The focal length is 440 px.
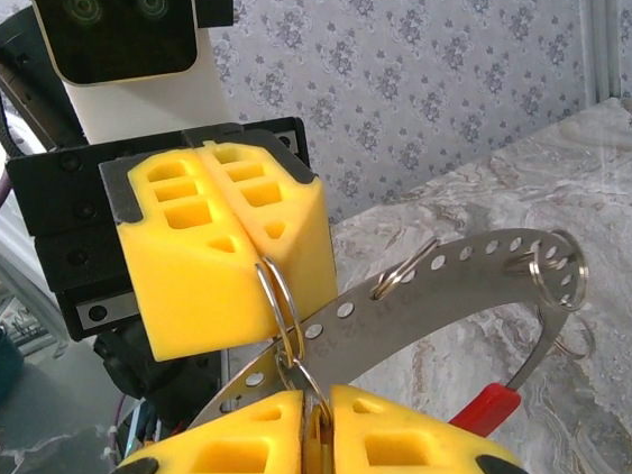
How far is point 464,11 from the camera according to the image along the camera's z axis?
2.218 feet

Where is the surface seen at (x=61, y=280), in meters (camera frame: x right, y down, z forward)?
(-0.082, 0.014, 0.140)

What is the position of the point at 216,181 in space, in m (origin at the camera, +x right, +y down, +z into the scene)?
(-0.026, -0.014, 0.112)

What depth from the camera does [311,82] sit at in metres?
0.673

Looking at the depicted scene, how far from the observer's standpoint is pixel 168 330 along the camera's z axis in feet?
0.311

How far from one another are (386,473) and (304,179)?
0.073 m

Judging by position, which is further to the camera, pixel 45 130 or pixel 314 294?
pixel 45 130

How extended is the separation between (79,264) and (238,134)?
0.067 meters

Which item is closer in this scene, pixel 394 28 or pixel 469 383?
pixel 469 383

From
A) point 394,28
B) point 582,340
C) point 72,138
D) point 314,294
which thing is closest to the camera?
point 314,294

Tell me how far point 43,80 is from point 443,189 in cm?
58.8

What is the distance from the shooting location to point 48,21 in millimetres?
119

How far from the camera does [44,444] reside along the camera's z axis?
0.534 m

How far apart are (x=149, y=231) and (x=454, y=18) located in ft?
2.359

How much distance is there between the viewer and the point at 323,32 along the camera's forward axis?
647 mm

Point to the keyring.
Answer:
(396,276)

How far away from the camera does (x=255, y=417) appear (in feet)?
0.255

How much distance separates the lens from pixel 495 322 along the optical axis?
432mm
